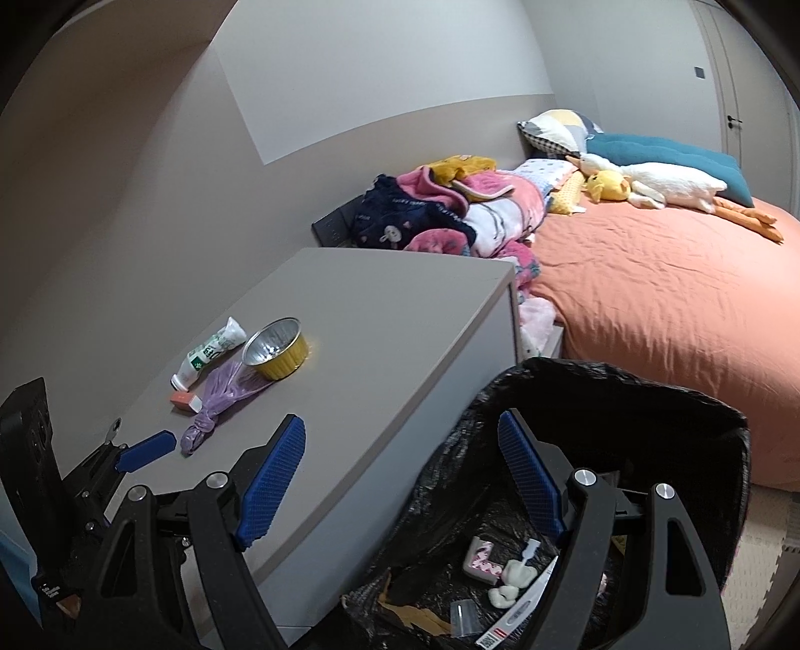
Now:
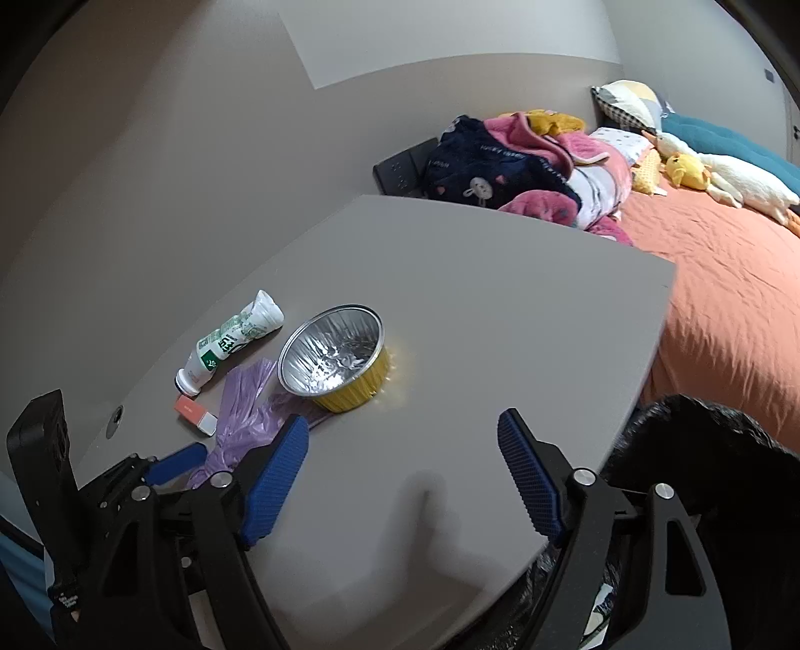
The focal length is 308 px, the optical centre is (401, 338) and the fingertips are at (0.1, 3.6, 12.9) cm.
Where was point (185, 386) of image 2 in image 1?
[178, 385]
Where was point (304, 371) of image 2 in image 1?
[257, 359]
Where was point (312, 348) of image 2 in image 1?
[264, 348]
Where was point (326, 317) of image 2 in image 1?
[272, 327]
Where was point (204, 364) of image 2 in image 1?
[193, 366]
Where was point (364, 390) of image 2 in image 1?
[291, 362]
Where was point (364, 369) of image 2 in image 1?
[288, 347]
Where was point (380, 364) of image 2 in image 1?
[300, 347]
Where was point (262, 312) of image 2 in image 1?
[231, 330]
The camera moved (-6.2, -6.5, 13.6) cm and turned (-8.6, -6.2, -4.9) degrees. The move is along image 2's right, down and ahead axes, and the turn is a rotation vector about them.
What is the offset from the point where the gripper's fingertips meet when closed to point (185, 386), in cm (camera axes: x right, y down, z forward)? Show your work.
In image 1: (178, 385)
Lens distortion: significant, but it mostly cancels in the depth
Corrected for the turn = (178, 385) rotated by (8.6, 6.2, 4.9) degrees = (226, 320)
Parallax in y = 320 − 386 = -66 px
Pixels from centre = 320 − 338 = -18 px
Depth = (focal length × move down − pixels from centre × move ahead) / parallax = (308 × (-6.5) − (-18) × 13.6) / (-66) = (-2002 − (-244.8)) / (-66) = -1757.2 / (-66) = 26.6 cm
Right of the camera ≈ -23.1 cm
Down from the camera ≈ 5.2 cm
From the fingertips = (right, down, depth) − fingertips = (-23.1, 5.2, 26.6) − (0.1, 3.6, 12.9) = (-23.2, 1.6, 13.7) cm
Is that point where the fingertips would close? no
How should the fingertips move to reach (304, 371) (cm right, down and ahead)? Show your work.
In image 1: (257, 359)
Lens distortion: small
Corrected for the turn = (257, 359) rotated by (8.6, 6.2, 4.9) degrees = (296, 302)
Parallax in y = 302 − 371 = -69 px
Pixels from centre = 302 − 338 = -36 px
Depth = (focal length × move down − pixels from centre × move ahead) / parallax = (308 × (-6.5) − (-36) × 13.6) / (-69) = (-2002 − (-489.6)) / (-69) = -1512.4 / (-69) = 21.9 cm
Right of the camera ≈ -7.2 cm
Down from the camera ≈ 2.5 cm
From the fingertips = (right, down, depth) − fingertips = (-7.2, 2.5, 21.9) − (0.1, 3.6, 12.9) = (-7.3, -1.1, 9.0) cm
Is that point where the fingertips would close? no
